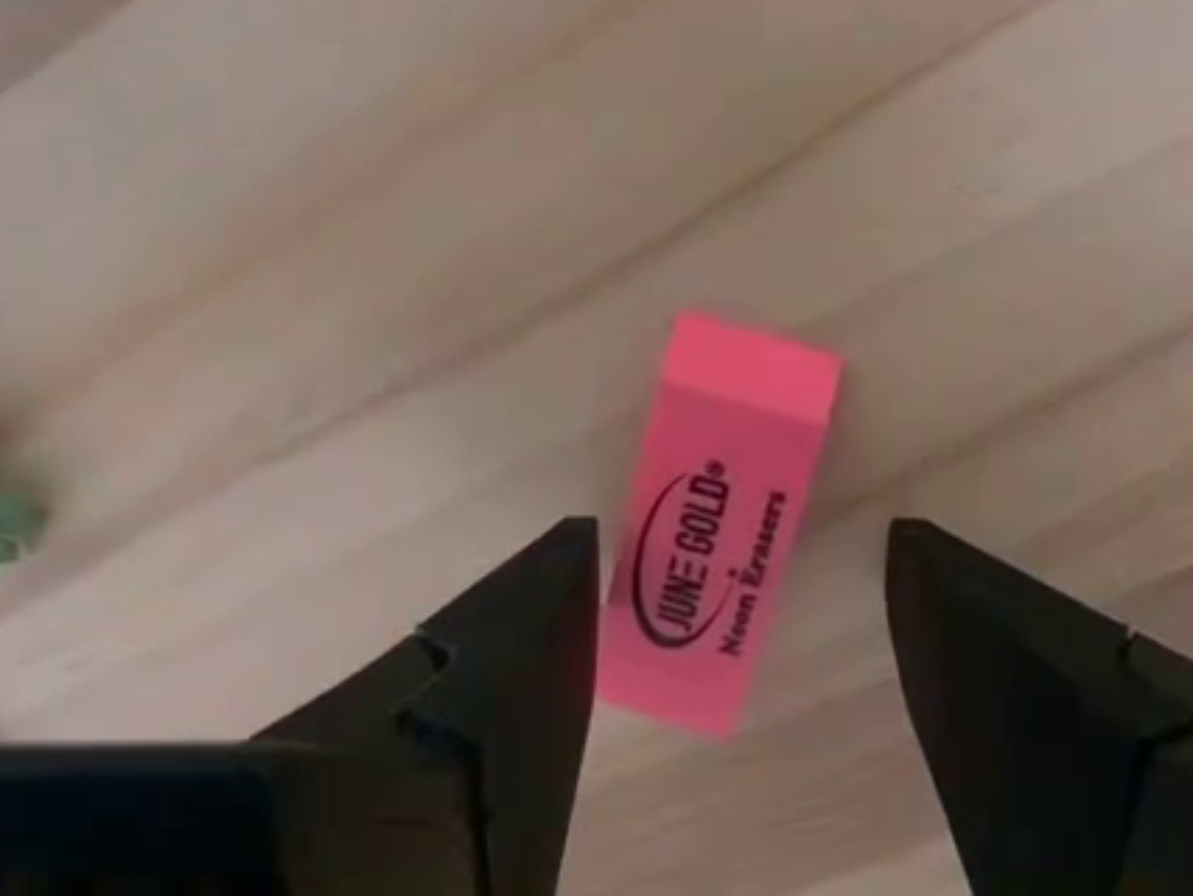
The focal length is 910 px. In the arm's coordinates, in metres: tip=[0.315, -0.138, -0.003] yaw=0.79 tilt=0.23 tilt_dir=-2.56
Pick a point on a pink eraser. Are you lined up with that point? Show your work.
Pink eraser: pixel (740, 410)
Where the gripper would land: (756, 551)
Error right in the image ≈ -0.002 m
Error up in the image ≈ 0.018 m
Image right, in the arm's axes = (cos(yaw), sin(yaw)) = (cos(0.79), sin(0.79)) = (0.704, 0.710)
Image up, in the arm's axes = (-sin(yaw), cos(yaw)) = (-0.710, 0.704)
Move = error right * image right + error up * image up = -0.002 * (0.704, 0.710) + 0.018 * (-0.710, 0.704) = (-0.014, 0.011) m
Target = tip + move = (0.315, -0.138) + (-0.014, 0.011) = (0.301, -0.127) m
Length of the move = sqrt((-0.014)^2 + 0.011^2) = 0.018 m
Lined up (within 0.02 m)? 0.018 < 0.02, so yes
